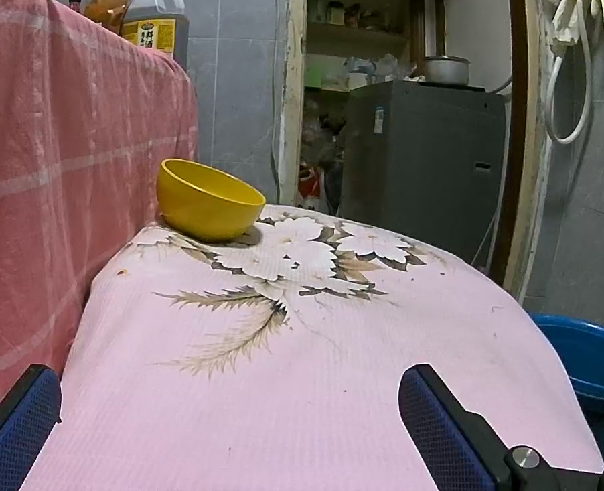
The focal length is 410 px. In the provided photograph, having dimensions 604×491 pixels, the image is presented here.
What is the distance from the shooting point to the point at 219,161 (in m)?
0.94

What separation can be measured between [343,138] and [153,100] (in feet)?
4.54

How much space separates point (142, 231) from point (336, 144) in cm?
150.8

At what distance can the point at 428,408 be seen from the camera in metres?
0.10

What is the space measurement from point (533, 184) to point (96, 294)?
3.756ft

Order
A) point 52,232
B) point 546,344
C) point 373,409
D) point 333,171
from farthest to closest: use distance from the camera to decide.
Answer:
point 333,171, point 546,344, point 52,232, point 373,409

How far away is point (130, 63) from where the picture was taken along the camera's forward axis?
39.8 cm

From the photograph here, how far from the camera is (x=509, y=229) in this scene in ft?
3.77

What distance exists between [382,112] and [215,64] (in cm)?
68.1

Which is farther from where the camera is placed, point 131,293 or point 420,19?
point 420,19

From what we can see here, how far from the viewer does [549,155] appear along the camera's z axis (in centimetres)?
101.4

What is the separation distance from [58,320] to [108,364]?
0.242ft

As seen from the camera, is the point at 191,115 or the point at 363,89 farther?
the point at 363,89

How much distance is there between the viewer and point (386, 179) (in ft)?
4.48

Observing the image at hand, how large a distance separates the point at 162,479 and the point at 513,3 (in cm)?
142.1

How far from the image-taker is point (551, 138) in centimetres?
91.1

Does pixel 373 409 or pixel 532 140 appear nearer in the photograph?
pixel 373 409

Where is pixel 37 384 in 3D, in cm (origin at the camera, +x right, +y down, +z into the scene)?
(-6.6, 3.6, 8.5)

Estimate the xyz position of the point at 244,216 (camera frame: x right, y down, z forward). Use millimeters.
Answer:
(-66, -33, 474)

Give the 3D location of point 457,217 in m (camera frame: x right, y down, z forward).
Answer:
(0.577, -0.102, 1.439)

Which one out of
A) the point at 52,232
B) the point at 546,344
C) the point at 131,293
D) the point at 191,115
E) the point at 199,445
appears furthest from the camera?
the point at 191,115

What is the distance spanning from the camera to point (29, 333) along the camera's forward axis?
0.739ft

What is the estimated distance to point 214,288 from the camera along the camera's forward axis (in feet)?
1.14
